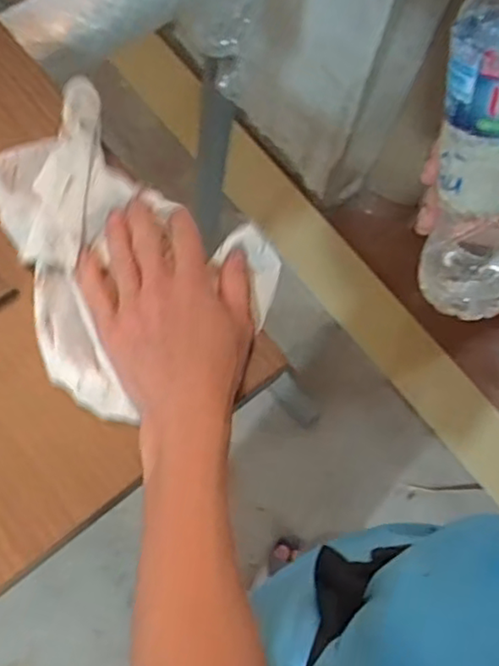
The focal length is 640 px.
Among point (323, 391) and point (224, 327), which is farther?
point (323, 391)

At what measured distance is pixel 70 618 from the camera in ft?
4.140

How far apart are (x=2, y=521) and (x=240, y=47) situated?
64.3 centimetres

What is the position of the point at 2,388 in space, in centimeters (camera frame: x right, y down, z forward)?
(-16.2, 3.7, 41.7)

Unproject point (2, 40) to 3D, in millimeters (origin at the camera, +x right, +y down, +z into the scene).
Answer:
(-193, -228, 509)

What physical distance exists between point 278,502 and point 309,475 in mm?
96

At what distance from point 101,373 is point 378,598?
22.9 centimetres

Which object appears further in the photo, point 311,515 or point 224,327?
point 311,515

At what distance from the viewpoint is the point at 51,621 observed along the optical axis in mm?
1258

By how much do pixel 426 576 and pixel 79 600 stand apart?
1.065 meters

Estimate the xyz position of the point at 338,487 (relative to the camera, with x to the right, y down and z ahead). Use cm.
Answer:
(20.5, 35.7, 146.1)

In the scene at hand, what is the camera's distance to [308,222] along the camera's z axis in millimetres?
1684

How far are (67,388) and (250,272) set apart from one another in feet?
0.487

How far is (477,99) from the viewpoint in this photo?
318mm

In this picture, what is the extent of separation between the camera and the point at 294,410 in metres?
1.466

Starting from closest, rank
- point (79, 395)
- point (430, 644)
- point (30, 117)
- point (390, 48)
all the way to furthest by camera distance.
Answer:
point (430, 644) < point (79, 395) < point (30, 117) < point (390, 48)

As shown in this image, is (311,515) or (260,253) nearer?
(260,253)

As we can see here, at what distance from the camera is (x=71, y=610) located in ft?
4.144

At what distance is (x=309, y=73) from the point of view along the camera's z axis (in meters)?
1.383

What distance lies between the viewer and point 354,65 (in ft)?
4.371

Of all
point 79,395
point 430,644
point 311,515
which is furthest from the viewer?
point 311,515

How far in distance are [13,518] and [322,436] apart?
1.136 meters

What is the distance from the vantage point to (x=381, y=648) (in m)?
0.348
